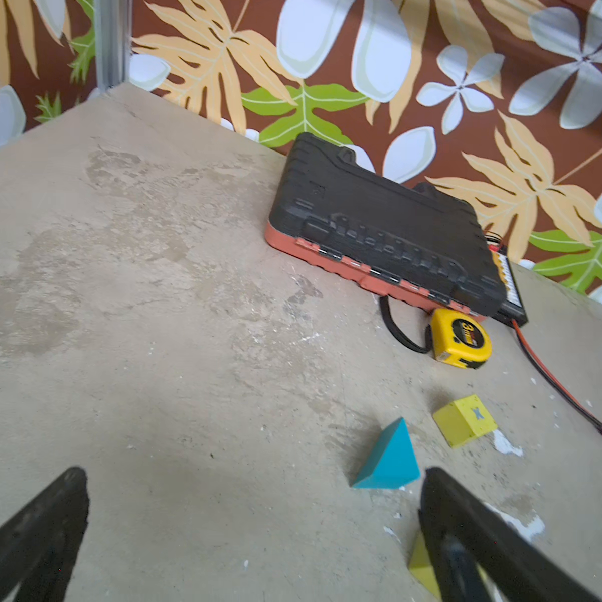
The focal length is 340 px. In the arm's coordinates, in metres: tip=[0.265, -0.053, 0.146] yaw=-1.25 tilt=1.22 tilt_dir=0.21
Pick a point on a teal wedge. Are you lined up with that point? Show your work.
Teal wedge: at (387, 458)
Going straight down, the gripper lands at: (178, 562)
Error right in the image ≈ 0.132 m
Error up in the image ≈ 0.054 m
Image right, in the arm's axes = (cos(yaw), sin(yaw)) = (cos(-1.25), sin(-1.25)) = (0.315, -0.949)
Image up, in the arm's axes = (-sin(yaw), cos(yaw)) = (0.949, 0.315)
Move = error right · image right + error up · image up = 0.132 · (0.315, -0.949) + 0.054 · (0.949, 0.315) = (0.093, -0.108) m
Goal = tip + move = (0.265, -0.053) + (0.093, -0.108) = (0.358, -0.161) m
Length of the move = √(0.093² + (-0.108)²) = 0.143 m
Lined up (within 0.02 m)? 0.143 ≥ 0.02, so no
